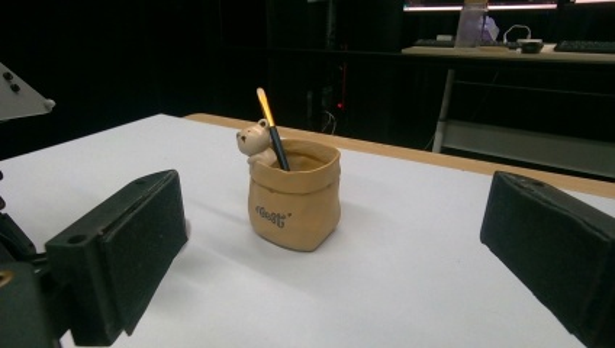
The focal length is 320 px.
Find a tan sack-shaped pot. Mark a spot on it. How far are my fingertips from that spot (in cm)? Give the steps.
Where the fingertips would meet: at (331, 192), depth ~ 11.2 cm
Tan sack-shaped pot: at (293, 199), depth ~ 24.7 cm
Forward = object depth - fingertip depth = 24.7 - 11.2 = 13.5 cm
Right of the fingertips ~ -1.9 cm
Down from the fingertips ~ 1.3 cm
Straight-line distance = sqrt(forward**2 + right**2 + down**2) = sqrt(13.5**2 + (-1.9)**2 + 1.3**2) = 13.7 cm
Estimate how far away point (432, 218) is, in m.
0.312
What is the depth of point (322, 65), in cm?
196.3
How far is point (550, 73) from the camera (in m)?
0.871
